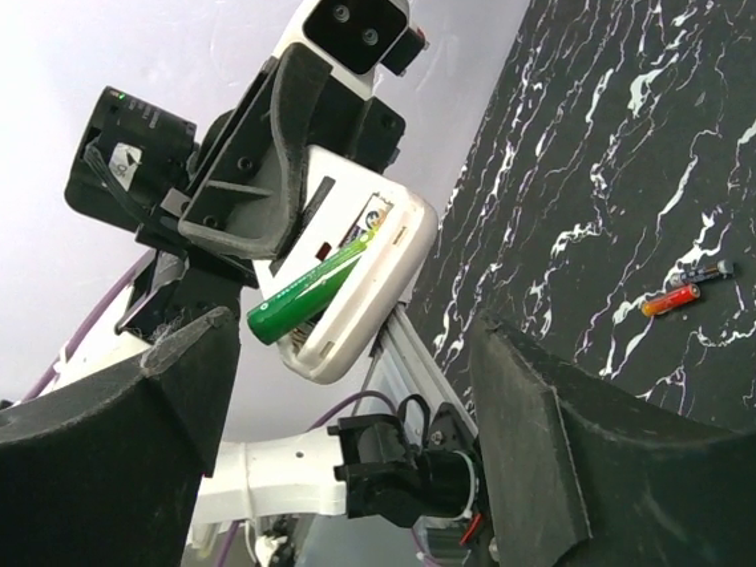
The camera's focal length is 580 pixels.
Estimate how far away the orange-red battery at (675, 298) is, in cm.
40.3
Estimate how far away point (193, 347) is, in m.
0.11
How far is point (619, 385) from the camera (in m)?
0.44
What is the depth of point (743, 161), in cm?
38.7
